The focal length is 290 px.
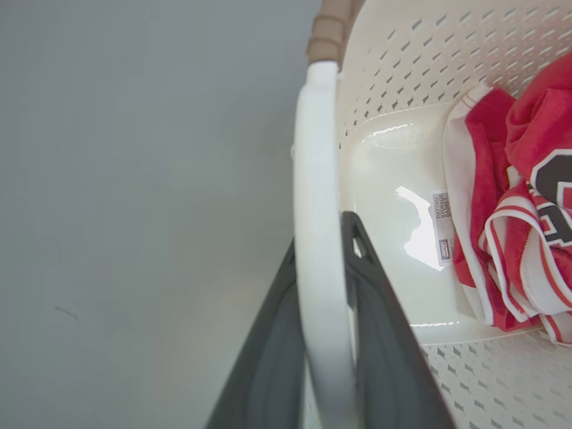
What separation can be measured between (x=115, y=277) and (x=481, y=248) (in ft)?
0.95

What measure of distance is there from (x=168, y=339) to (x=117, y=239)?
0.10 metres

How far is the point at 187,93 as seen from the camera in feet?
0.84

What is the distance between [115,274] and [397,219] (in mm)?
242

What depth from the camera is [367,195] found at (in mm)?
215

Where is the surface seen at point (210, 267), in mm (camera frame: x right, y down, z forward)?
(-64, 45, 260)

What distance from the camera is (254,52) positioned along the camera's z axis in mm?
248

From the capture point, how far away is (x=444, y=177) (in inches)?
7.88

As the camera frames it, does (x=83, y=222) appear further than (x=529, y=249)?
Yes

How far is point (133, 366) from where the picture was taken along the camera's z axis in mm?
268

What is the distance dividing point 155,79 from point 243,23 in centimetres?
8.9

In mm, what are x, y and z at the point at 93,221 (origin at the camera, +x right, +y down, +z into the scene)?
(-166, 6, 270)

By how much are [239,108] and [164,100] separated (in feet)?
0.21

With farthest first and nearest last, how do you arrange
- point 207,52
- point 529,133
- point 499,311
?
point 207,52 → point 499,311 → point 529,133

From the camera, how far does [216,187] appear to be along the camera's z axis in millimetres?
258

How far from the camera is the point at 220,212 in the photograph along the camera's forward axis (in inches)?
10.18

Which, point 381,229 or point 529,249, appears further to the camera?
point 381,229

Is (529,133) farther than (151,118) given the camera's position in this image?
No

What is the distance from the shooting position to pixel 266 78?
0.817 ft

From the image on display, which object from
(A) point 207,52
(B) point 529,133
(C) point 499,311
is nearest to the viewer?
(B) point 529,133

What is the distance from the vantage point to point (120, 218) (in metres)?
0.27

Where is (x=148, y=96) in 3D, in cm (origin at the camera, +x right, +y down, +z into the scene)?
(-11.8, -10.2, 26.0)

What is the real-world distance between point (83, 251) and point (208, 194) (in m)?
0.12
